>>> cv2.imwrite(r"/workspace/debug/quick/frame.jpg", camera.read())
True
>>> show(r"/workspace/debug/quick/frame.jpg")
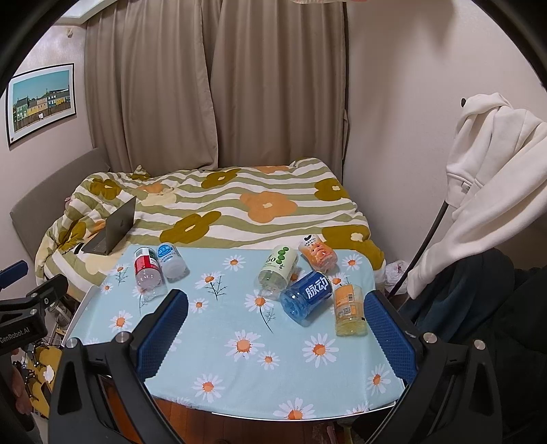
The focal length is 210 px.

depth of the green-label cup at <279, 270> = 40.8 centimeters
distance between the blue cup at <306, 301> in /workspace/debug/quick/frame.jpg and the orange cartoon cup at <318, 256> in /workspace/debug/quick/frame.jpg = 12.5 centimeters
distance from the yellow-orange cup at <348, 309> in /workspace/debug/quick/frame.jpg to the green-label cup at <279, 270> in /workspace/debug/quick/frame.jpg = 15.5 centimeters
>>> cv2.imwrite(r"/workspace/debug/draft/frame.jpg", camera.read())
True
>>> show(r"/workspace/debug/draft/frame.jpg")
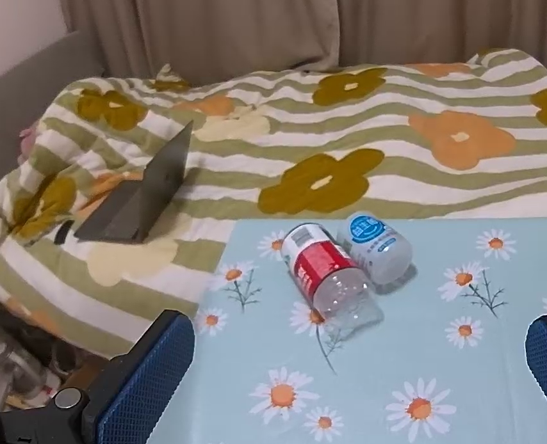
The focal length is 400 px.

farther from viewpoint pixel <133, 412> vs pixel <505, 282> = Pixel <505, 282>
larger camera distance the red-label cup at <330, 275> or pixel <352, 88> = Pixel <352, 88>
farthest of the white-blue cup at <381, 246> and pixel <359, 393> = The white-blue cup at <381, 246>
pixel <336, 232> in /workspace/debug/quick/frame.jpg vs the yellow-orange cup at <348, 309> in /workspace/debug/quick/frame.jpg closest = The yellow-orange cup at <348, 309> in /workspace/debug/quick/frame.jpg
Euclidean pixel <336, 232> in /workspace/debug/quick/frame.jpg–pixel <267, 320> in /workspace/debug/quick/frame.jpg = 44.3 centimeters
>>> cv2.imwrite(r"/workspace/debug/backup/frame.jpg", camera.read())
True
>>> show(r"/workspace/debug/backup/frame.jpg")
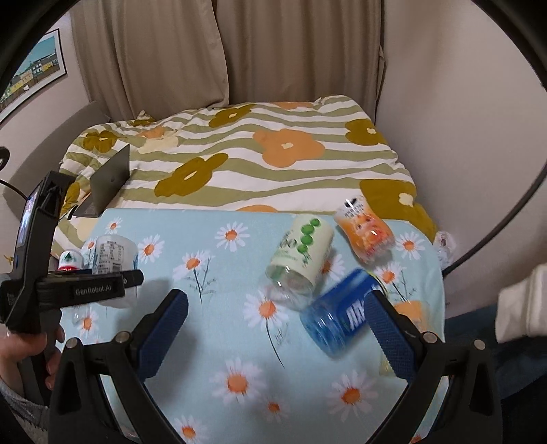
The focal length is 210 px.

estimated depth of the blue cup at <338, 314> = 18.8 centimeters
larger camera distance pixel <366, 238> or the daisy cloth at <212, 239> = The daisy cloth at <212, 239>
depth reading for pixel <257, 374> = 20.7 centimeters
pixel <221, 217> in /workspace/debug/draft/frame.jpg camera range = 92.4 centimeters
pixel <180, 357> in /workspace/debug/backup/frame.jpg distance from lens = 21.8 centimeters
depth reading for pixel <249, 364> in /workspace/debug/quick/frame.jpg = 30.9 centimeters
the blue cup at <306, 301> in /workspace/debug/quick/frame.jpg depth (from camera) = 35.4 centimeters
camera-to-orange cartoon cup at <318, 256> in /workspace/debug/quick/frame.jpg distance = 45.2 centimeters
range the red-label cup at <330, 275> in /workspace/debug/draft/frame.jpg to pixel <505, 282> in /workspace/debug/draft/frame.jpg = 21.0 centimeters
